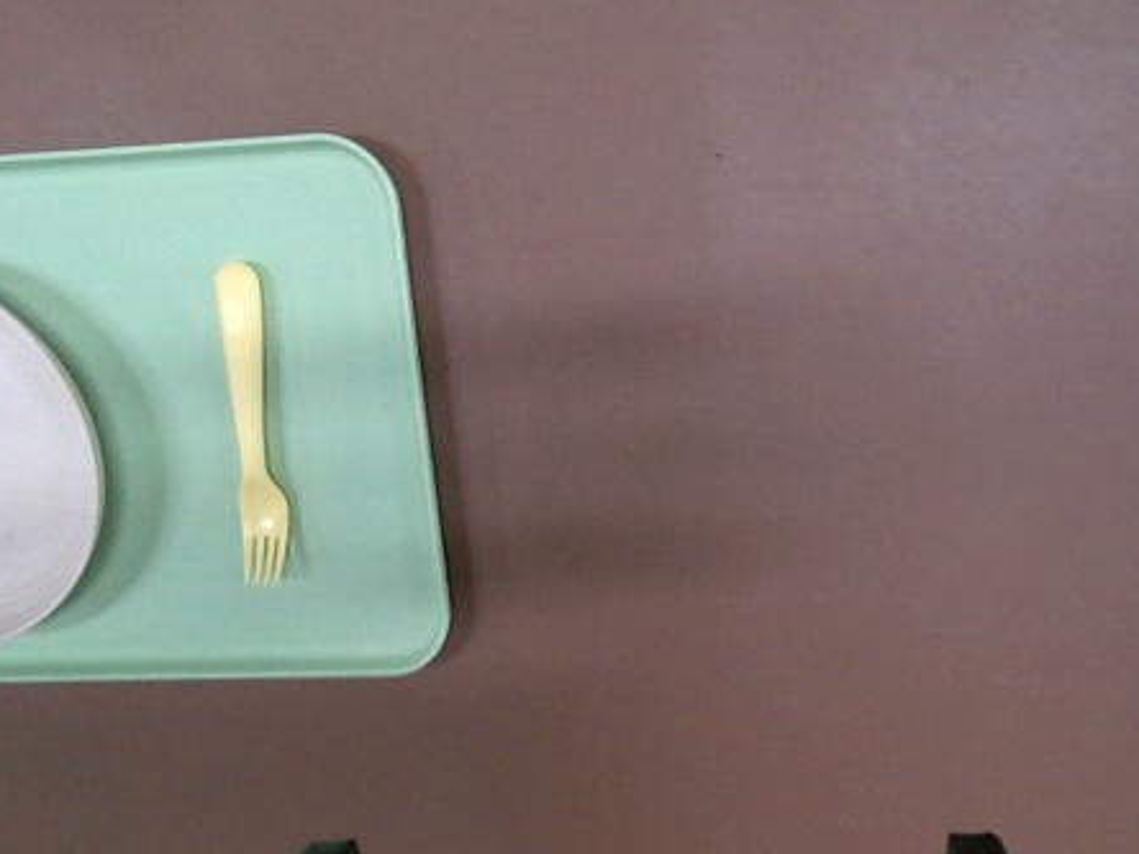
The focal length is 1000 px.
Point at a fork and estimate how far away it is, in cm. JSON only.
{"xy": [262, 503], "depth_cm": 49.7}
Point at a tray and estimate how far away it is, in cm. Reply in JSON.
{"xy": [103, 247], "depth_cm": 47.2}
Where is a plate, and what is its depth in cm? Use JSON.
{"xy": [1, 491], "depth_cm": 50.6}
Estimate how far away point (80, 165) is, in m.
0.46
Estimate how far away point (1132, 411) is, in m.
0.46
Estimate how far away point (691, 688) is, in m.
0.51
